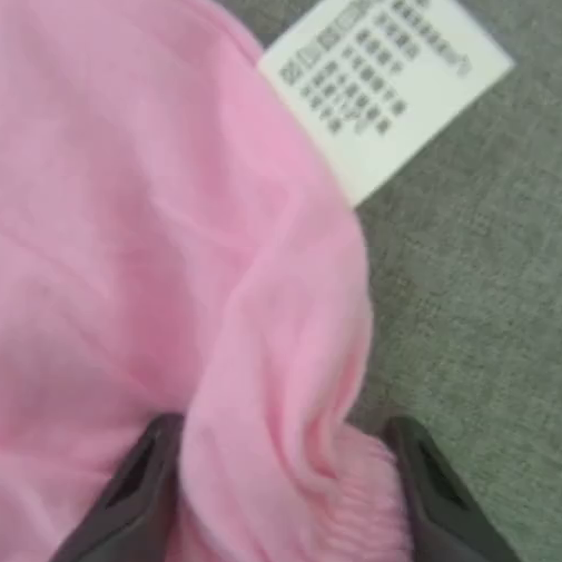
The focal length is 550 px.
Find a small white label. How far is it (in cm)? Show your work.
Location: (385, 60)
Endpoints: (318, 5), (434, 135)
Apparent size = sqrt((434 - 318)^2 + (135 - 5)^2) = 174 px
Real size: about 3.3 cm
Depth = focal length * real size / apparent size = 550 * 3.3 / 174 = 10.4 cm
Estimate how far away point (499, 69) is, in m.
0.108
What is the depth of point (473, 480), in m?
0.109
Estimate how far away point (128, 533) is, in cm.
7.8
